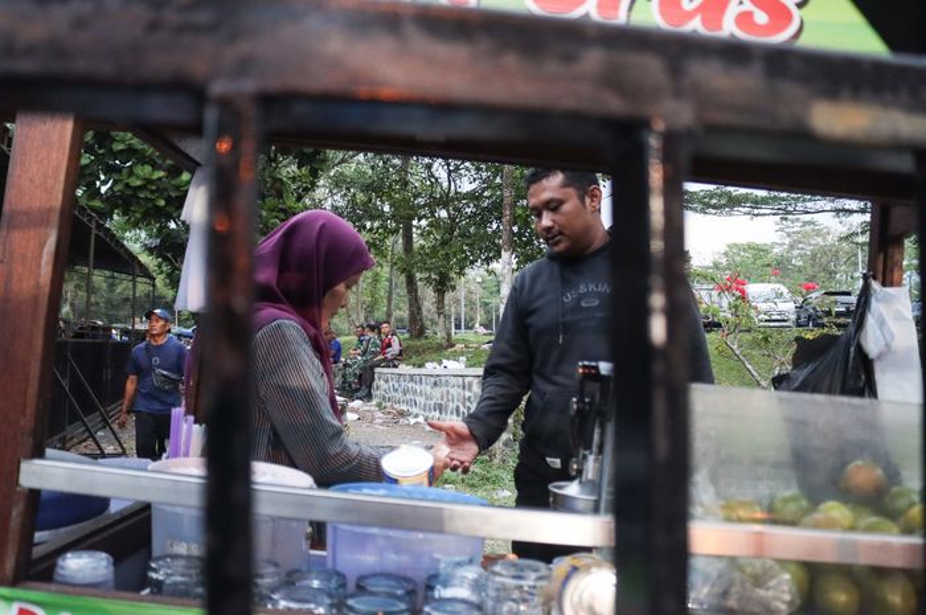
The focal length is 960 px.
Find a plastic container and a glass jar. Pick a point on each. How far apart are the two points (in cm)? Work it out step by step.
Plastic container: at (265, 529), depth: about 133.7 cm
Glass jar: at (85, 569), depth: about 125.6 cm
Difference across the image: about 22.2 cm
Depth difference = 133.7 - 125.6 = 8.1 cm
Straight-line distance = sqrt(difference across the image^2 + depth difference^2) = sqrt(22.2^2 + 8.1^2) = 23.6 cm
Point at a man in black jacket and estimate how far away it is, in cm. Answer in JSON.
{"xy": [550, 341], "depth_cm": 218.5}
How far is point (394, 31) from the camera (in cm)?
65.0
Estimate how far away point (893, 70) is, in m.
0.69
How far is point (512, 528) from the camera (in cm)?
108.4
